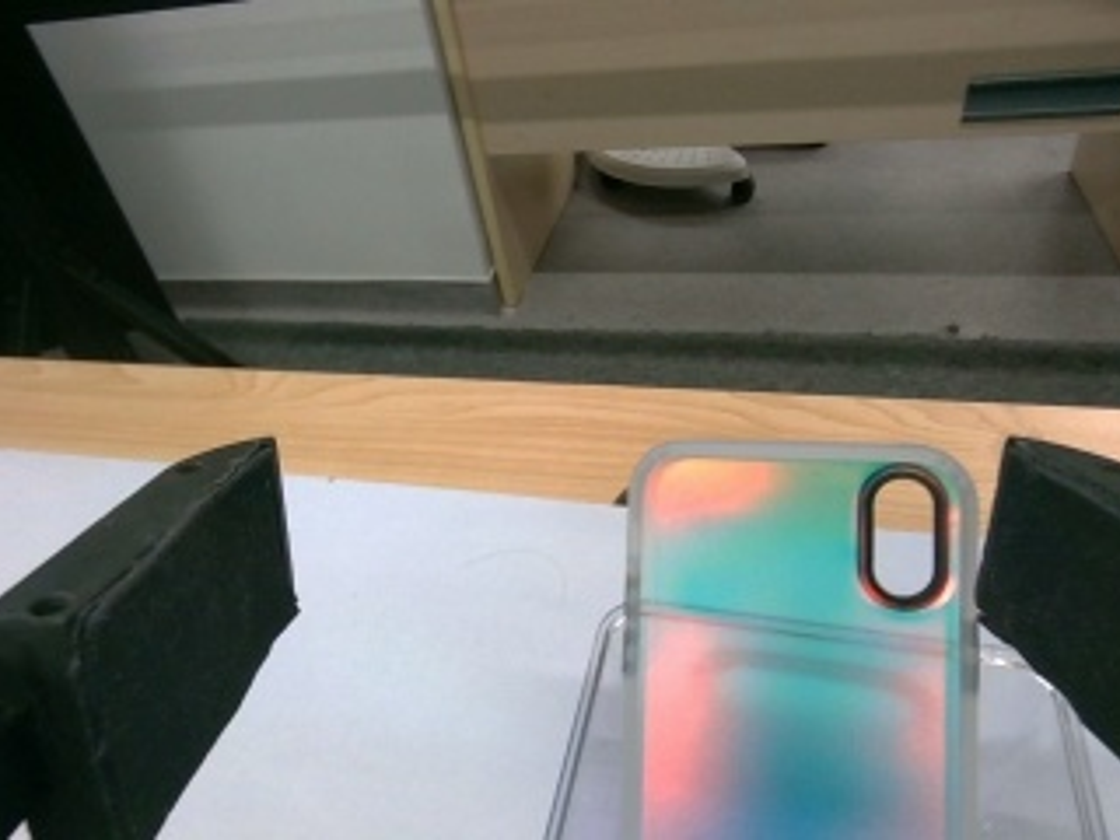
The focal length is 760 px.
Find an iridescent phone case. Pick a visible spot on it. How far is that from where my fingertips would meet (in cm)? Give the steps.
Where the fingertips would meet: at (625, 462), depth ≈ 11.2 cm
Iridescent phone case: at (799, 680), depth ≈ 16.9 cm
Forward = object depth - fingertip depth = 16.9 - 11.2 = 5.7 cm
Right of the fingertips ≈ 4.3 cm
Down from the fingertips ≈ 5.2 cm
Distance = √(forward² + right² + down²) = √(5.7² + 4.3² + 5.2²) = 8.8 cm
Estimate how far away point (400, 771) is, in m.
0.238
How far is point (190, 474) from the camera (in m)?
0.077
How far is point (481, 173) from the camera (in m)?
1.385
